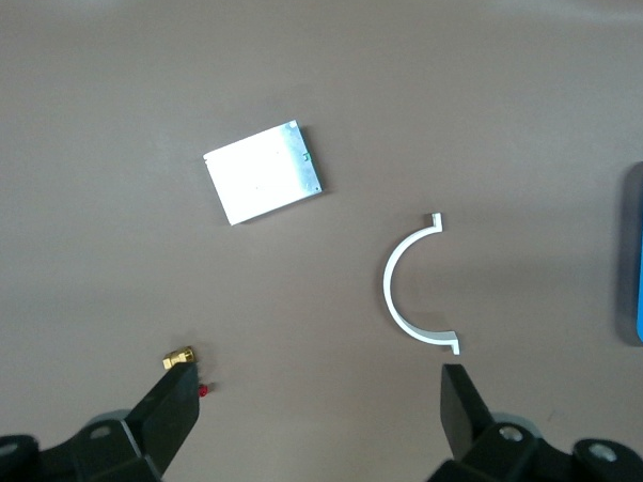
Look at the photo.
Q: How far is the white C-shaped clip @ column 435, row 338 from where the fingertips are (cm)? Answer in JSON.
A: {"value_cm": 44.7}
